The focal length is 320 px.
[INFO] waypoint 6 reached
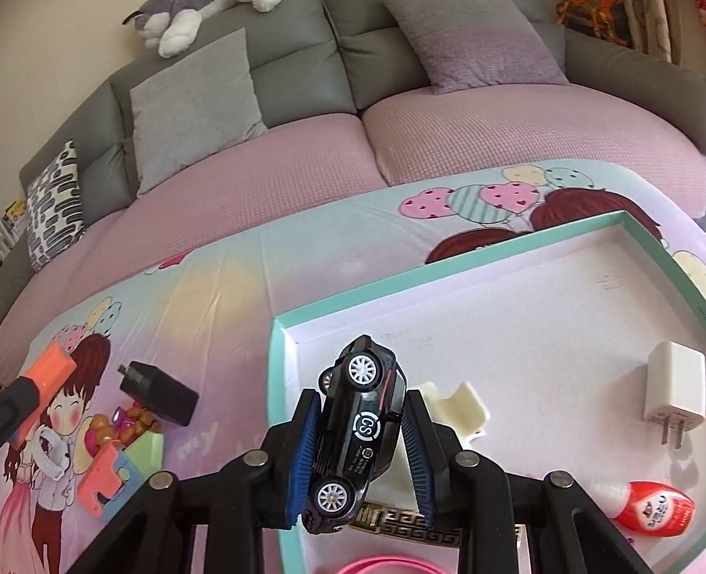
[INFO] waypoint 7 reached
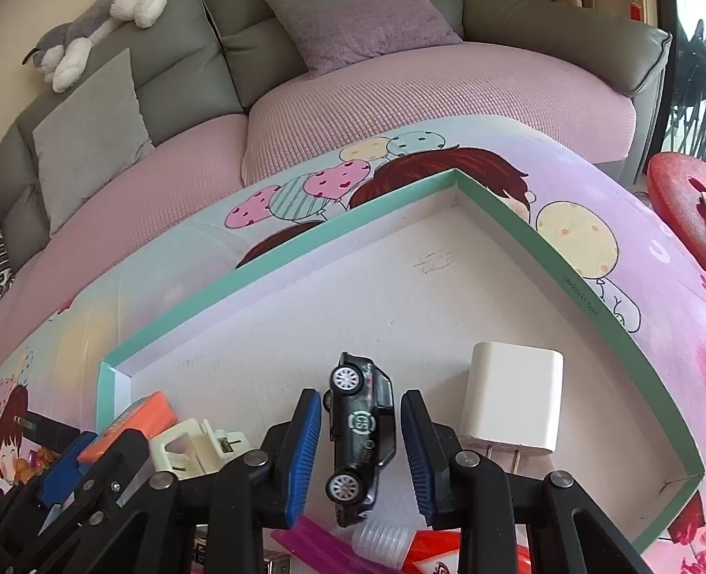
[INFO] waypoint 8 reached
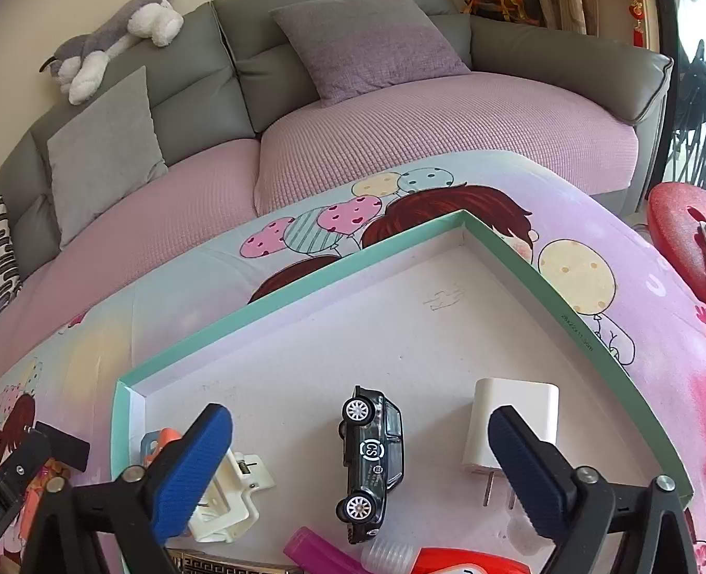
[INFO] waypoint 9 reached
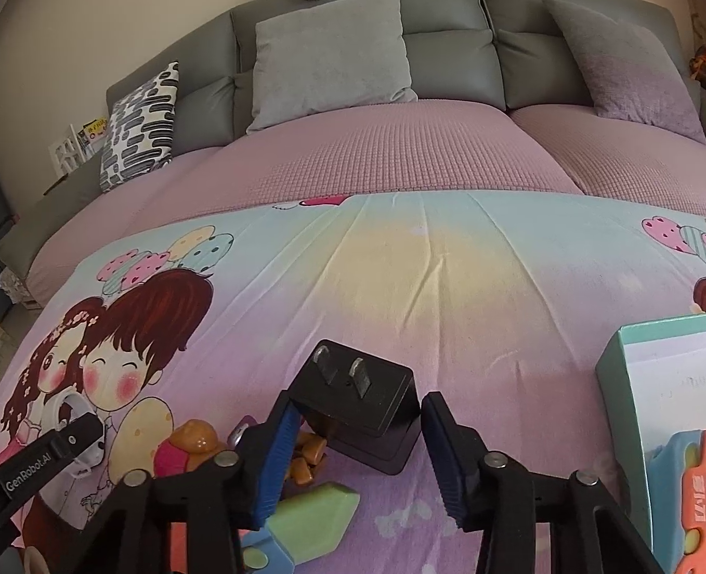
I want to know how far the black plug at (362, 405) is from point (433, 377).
Approx. 0.062 m.

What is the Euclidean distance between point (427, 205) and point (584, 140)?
Approx. 0.376 m.

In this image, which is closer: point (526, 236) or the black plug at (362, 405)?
The black plug at (362, 405).

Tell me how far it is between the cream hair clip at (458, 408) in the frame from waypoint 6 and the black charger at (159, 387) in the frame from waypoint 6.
Approx. 0.194 m.

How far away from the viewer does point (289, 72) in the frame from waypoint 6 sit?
Approx. 0.743 m.

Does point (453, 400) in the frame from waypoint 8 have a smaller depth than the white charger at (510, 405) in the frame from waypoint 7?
No.

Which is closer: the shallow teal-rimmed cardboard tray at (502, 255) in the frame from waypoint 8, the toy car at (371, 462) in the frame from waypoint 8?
The toy car.

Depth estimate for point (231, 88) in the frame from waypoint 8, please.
Approx. 0.748 m.

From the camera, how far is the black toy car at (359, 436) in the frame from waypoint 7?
Approx. 0.112 m.

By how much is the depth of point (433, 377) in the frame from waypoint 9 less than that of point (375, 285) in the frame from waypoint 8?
0.076 m.

